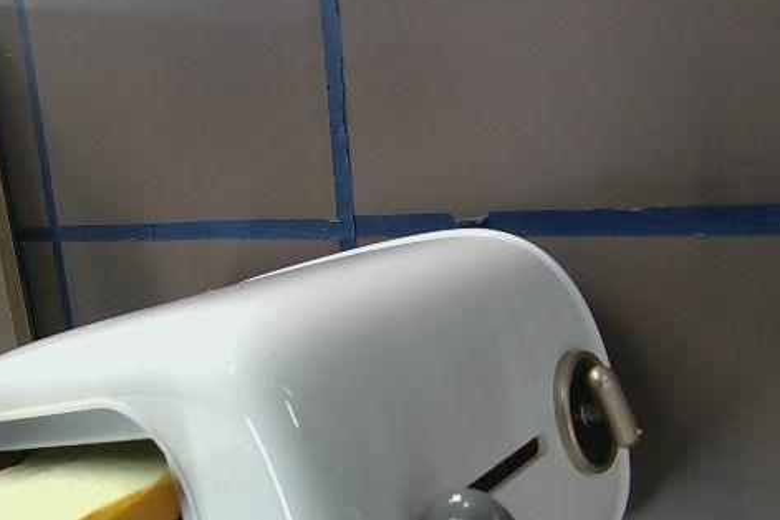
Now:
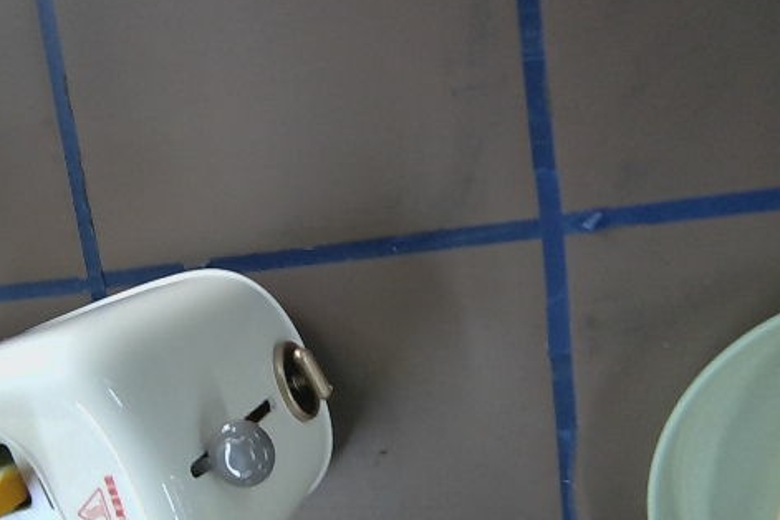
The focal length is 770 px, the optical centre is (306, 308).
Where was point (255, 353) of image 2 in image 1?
[527, 368]
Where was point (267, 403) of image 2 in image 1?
[535, 443]
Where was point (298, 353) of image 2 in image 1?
[597, 374]
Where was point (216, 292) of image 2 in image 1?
[486, 264]
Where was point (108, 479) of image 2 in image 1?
out of view
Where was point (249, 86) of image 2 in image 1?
out of view
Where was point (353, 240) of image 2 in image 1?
[713, 208]
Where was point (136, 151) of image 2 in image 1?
[412, 61]
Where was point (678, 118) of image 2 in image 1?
out of view
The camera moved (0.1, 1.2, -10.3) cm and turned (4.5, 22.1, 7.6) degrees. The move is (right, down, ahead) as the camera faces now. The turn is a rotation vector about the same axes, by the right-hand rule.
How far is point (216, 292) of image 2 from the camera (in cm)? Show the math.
Same point in image 1: (486, 264)
Lens distortion: small
Corrected for the turn = (486, 264) rotated by (-4.5, -22.1, -7.6) degrees = (182, 322)
Shift in x = 182 - 216 = -34 px
Pixels from centre = 182 - 306 = -124 px
Depth = (focal length * move right - pixels from centre * move ahead) / shift = (770 * 0.1 - (-124) * (-10.3)) / (-34) = (77 - 1277.2) / (-34) = -1200.2 / (-34) = 35.3 cm
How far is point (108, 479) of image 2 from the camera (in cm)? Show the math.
Same point in image 1: out of view, so can't triangulate
Depth: about 26.1 cm
